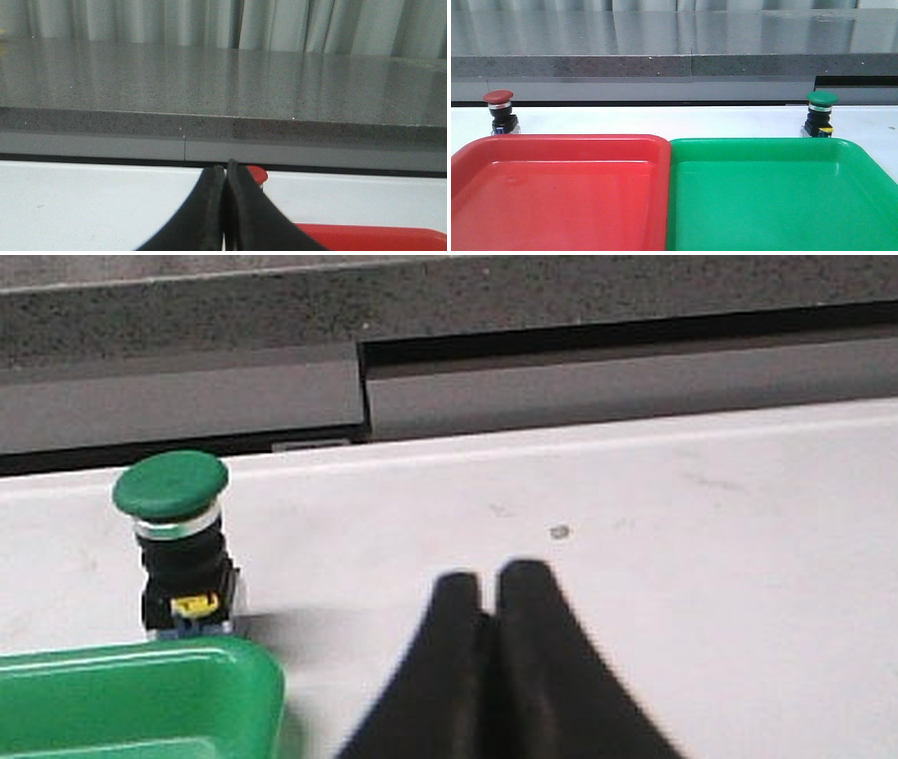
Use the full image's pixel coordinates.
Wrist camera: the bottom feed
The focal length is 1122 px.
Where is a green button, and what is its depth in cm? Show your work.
Location: (174, 543)
Opposite edges: (167, 454), (185, 634)
Span in the image = √((185 - 167)² + (634 - 454)²) = 181 px
Physical span ≈ 6.3 cm
Depth = focal length × physical span / span in the image = 1122 × 6.3 / 181 = 39.1 cm
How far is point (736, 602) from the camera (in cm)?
43.0
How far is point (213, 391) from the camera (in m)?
0.550
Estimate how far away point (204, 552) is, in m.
0.390
